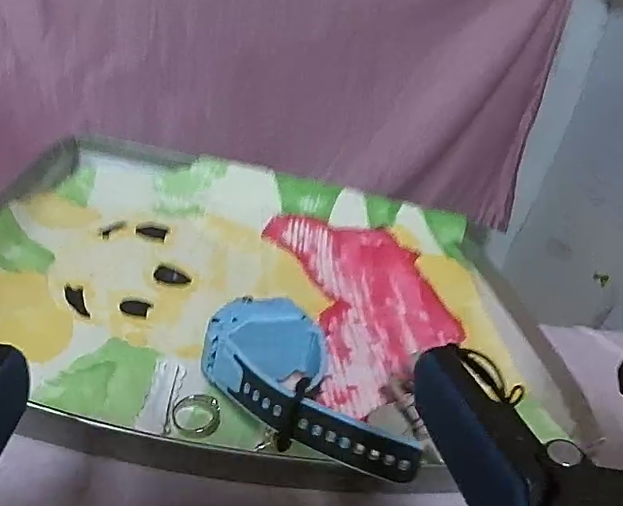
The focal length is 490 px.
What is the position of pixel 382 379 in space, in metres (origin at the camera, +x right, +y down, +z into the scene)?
(0.042, 0.072, 0.272)

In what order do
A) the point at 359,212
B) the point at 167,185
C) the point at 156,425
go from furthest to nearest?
the point at 359,212, the point at 167,185, the point at 156,425

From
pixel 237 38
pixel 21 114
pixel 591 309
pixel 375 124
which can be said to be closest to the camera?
pixel 21 114

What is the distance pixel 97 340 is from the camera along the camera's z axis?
219mm

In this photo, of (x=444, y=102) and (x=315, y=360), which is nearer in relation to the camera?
(x=315, y=360)

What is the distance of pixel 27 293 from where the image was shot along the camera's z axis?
21.8 cm

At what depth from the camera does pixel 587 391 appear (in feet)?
1.122

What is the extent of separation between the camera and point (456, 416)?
0.315 feet

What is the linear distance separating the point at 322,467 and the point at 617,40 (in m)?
1.504

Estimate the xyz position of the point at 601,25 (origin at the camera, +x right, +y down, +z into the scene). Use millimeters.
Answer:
(918, -649, 1184)

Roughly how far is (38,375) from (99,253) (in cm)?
10.6

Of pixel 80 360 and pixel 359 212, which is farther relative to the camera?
pixel 359 212

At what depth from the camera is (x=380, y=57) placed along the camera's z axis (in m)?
0.989

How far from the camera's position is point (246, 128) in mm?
974

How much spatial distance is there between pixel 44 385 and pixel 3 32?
2.568 ft

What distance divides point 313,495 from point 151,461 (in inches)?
2.78

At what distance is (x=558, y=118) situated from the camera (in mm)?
1301

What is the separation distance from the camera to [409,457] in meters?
0.159

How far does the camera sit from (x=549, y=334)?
15.75 inches

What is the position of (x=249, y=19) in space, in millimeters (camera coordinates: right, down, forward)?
(-109, -453, 871)

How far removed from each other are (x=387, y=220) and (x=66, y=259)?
0.840ft

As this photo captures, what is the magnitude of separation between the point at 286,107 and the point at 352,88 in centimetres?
15.0
